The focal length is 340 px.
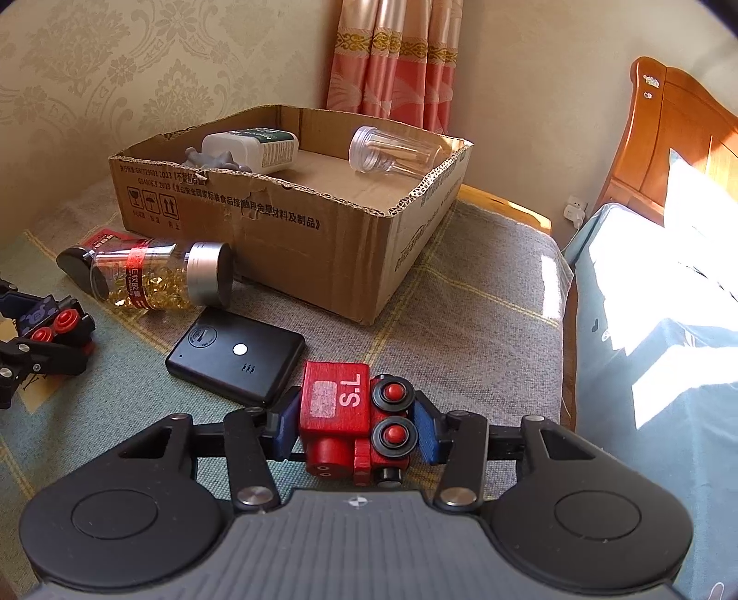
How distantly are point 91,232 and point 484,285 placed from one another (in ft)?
1.22

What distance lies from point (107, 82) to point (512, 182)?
1.37 m

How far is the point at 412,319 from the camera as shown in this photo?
22.1 centimetres

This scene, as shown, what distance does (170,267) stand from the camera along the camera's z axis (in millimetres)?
178

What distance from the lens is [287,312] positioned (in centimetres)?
21.4

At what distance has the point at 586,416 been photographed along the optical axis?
0.61m

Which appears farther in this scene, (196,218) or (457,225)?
(457,225)

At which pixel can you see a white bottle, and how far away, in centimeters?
(252, 150), 27.2 centimeters

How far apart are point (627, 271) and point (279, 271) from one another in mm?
873

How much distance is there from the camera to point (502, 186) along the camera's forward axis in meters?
1.25

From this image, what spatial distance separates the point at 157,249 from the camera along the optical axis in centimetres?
17.8

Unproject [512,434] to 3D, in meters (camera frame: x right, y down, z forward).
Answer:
(0.045, 0.034, 0.089)

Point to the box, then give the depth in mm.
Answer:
(295, 231), 179 mm

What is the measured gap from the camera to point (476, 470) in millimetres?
65

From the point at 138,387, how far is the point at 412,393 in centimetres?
14.7

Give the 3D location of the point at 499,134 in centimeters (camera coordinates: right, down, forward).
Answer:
(55.5, -71.3, 112.3)

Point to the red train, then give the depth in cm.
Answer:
(355, 420), 12.2 cm

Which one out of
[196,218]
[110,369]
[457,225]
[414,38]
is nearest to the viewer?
[110,369]

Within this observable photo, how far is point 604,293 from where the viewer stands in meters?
0.75

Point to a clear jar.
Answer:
[392, 150]

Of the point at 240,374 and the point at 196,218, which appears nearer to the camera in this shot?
the point at 240,374
